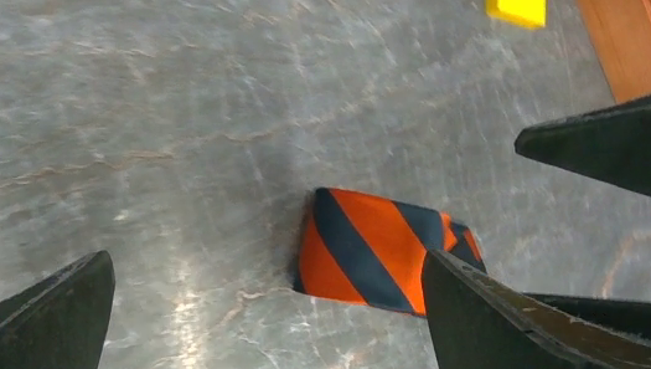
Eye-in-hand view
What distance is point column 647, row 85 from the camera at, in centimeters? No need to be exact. 46 cm.
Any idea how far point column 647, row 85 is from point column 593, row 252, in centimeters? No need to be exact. 14 cm.
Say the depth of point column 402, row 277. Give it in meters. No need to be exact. 0.28 m.
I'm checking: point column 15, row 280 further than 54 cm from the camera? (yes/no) No.
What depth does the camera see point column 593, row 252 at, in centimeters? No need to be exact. 46 cm.
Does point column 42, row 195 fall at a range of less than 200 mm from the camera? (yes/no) No.
